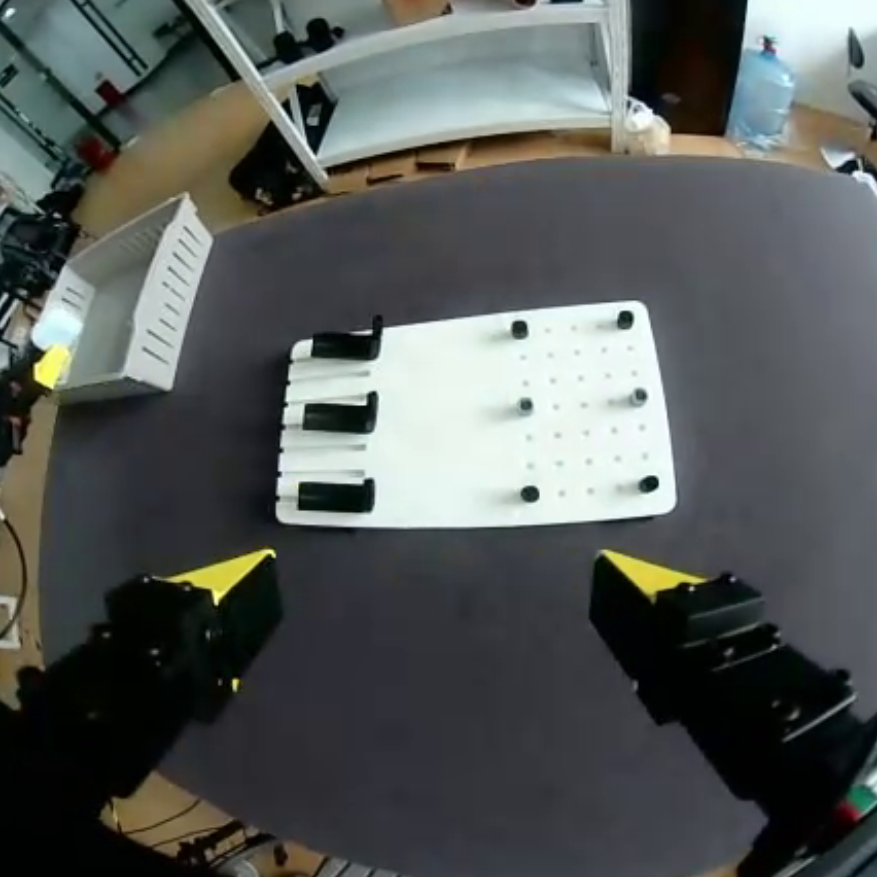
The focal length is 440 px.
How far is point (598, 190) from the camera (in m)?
0.357
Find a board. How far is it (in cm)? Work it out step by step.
Location: (474, 412)
Opposite edges: (463, 317), (478, 527)
Span in pixels = √((478 − 463)² + (527 − 317)²) = 211 px
Physical span ≈ 15.9 cm
Depth = focal length × physical span / span in pixels = 440 × 15.9 / 211 = 33.2 cm
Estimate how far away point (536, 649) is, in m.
0.258
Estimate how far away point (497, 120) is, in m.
1.244
